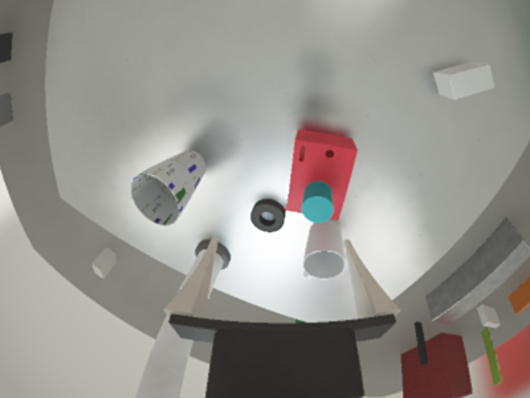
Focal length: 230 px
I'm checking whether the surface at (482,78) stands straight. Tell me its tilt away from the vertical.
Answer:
90°
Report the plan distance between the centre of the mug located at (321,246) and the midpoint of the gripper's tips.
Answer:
18.9 cm
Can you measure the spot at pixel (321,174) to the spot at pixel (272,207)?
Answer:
12.4 cm
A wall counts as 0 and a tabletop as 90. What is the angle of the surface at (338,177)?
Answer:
90°
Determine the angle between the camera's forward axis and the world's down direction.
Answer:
35°
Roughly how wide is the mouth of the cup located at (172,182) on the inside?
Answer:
9.0 cm
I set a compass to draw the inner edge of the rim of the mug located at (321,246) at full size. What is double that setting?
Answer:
7.1 cm
